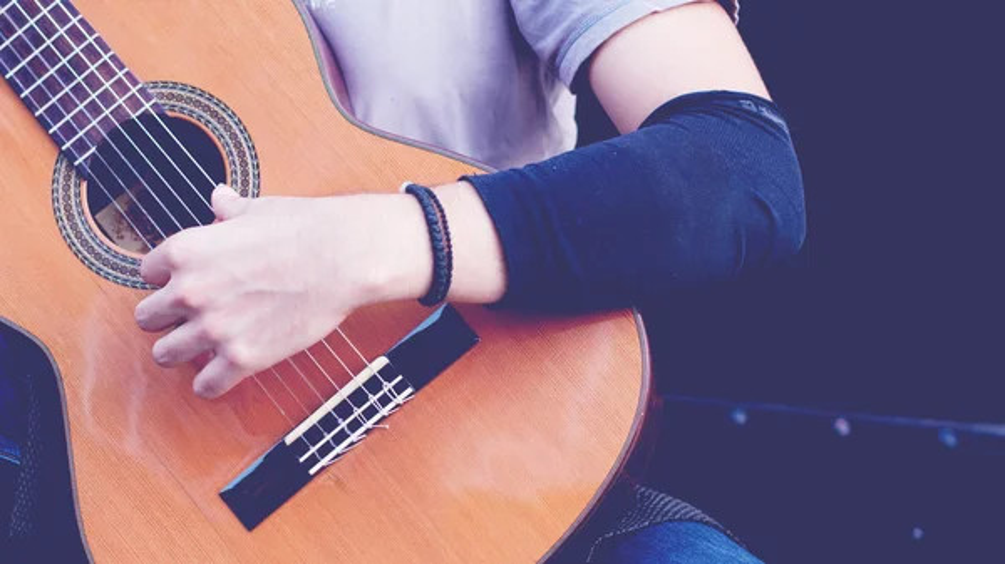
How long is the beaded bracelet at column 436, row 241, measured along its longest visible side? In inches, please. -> 2.5 in
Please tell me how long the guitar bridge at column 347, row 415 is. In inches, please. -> 6.9 in
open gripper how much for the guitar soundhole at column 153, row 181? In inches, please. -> 3.6 in
